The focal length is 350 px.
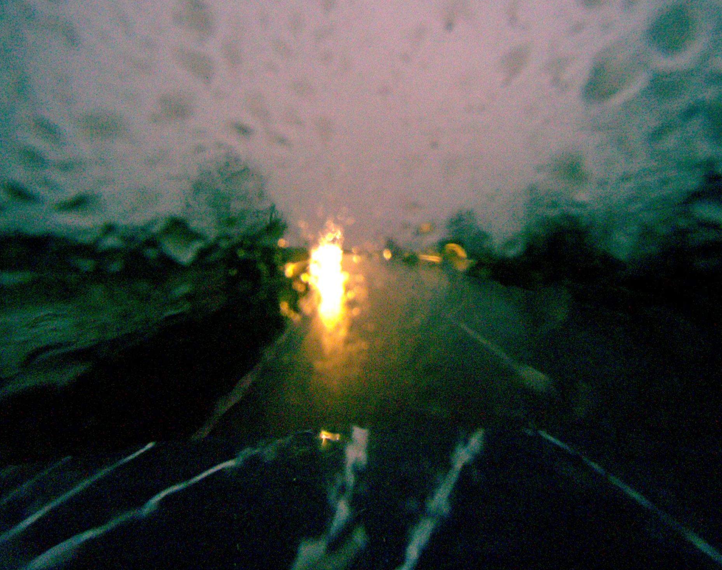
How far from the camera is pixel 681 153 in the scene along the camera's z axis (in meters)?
22.0

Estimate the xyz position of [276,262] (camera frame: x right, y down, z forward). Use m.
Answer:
(-8.21, -2.33, 34.54)

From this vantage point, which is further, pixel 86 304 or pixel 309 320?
pixel 86 304

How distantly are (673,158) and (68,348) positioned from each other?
117ft

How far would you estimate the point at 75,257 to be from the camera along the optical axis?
79056 mm

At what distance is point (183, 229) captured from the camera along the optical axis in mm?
17238

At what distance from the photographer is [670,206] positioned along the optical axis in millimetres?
24088

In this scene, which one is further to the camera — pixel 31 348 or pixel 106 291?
pixel 106 291

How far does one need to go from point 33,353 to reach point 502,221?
17.4 m

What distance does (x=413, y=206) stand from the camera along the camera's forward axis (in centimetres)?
271

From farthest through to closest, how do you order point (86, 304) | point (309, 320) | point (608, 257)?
point (608, 257), point (86, 304), point (309, 320)

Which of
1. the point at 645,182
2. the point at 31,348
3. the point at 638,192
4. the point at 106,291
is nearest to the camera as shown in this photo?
the point at 31,348

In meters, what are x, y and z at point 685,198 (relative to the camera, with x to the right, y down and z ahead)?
(21.47, -5.74, 22.75)

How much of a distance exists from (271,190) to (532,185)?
1491 centimetres

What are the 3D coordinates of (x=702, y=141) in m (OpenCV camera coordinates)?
(23.45, -9.87, 23.26)

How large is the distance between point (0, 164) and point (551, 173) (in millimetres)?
22631

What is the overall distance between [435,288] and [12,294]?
44.1 m

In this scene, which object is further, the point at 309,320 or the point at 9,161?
the point at 309,320

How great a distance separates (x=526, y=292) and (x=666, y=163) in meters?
19.5

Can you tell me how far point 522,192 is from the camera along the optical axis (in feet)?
67.2

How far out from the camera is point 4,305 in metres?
27.4

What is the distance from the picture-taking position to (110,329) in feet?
60.0

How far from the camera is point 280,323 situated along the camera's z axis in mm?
8490
